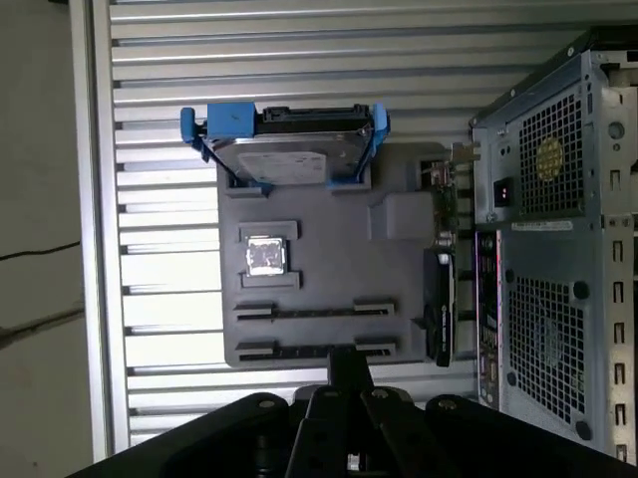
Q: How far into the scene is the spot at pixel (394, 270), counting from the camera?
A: 37.1 centimeters
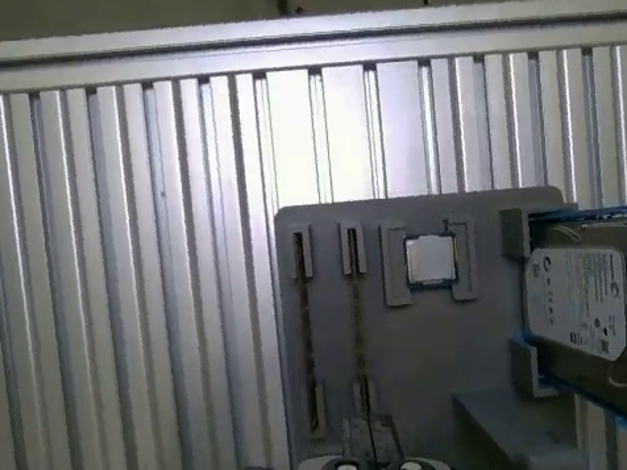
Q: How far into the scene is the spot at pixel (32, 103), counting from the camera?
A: 37.9 centimeters
